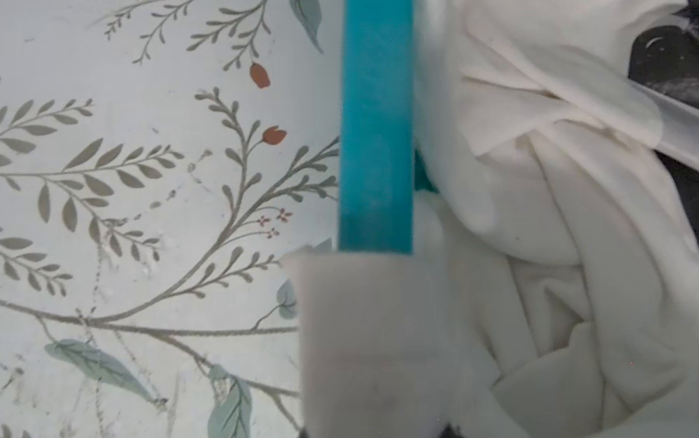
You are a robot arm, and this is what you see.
camera depth of the surface at column 133, row 190: 0.178 m
camera depth of the surface at column 138, row 183: 0.178 m
camera depth of the surface at column 682, row 66: 0.181 m
camera depth of the surface at column 630, row 131: 0.167 m
